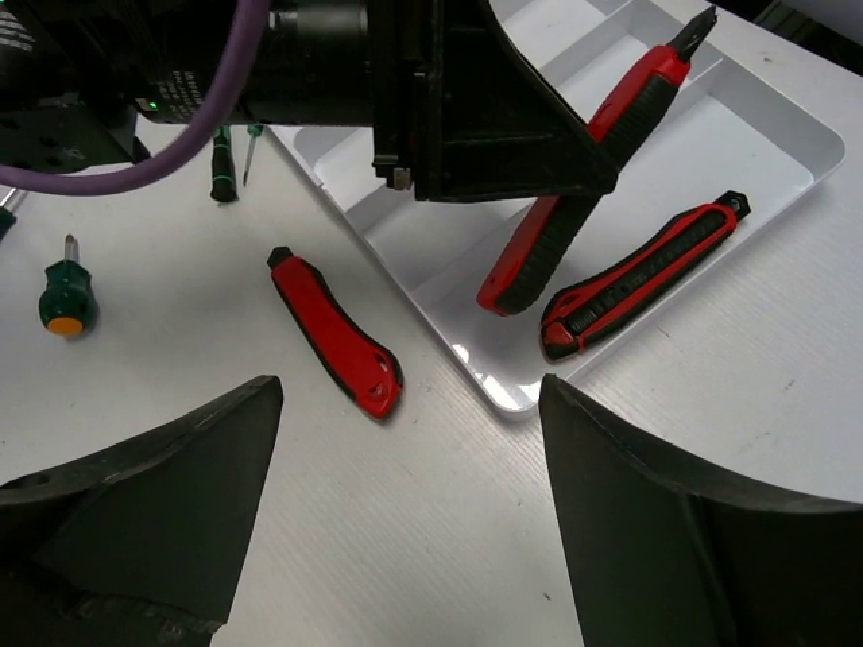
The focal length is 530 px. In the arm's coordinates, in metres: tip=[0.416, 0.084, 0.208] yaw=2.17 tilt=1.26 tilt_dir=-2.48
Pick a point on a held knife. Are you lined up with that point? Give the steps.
Held knife: at (546, 240)
Where the gripper would land if it went straight down: (474, 469)
Gap right in the image: about 0.046 m
Gap up in the image: about 0.091 m
Image right, in the arm's axes = (cos(yaw), sin(yaw)) = (cos(2.17), sin(2.17)) = (-0.564, 0.826)
Image up, in the arm's axes = (-sin(yaw), cos(yaw)) = (-0.826, -0.564)
Move = gap right * image right + gap up * image up = 0.046 * (-0.564, 0.826) + 0.091 * (-0.826, -0.564) = (-0.101, -0.013) m
Target = tip + move = (0.416, 0.084) + (-0.101, -0.013) = (0.315, 0.071) m
Distance to move = sqrt((-0.101)^2 + (-0.013)^2) = 0.102 m
Lined up (within 0.02 m)? 0.102 >= 0.02, so no
